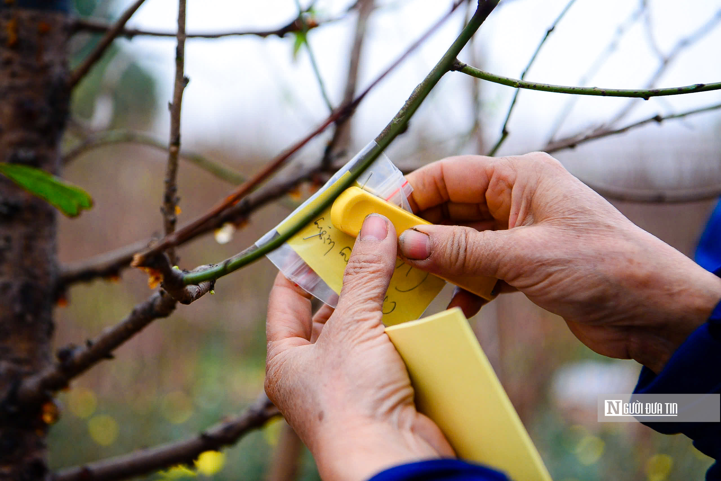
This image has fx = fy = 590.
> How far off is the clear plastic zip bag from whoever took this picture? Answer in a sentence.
The clear plastic zip bag is at a depth of 27.0 centimetres.
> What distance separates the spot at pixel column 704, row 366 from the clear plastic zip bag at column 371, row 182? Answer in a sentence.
The clear plastic zip bag at column 371, row 182 lies at a distance from the spot at pixel column 704, row 366 of about 16.1 centimetres.
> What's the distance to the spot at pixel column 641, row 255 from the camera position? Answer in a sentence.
In camera coordinates, the spot at pixel column 641, row 255 has a depth of 24.1 centimetres.
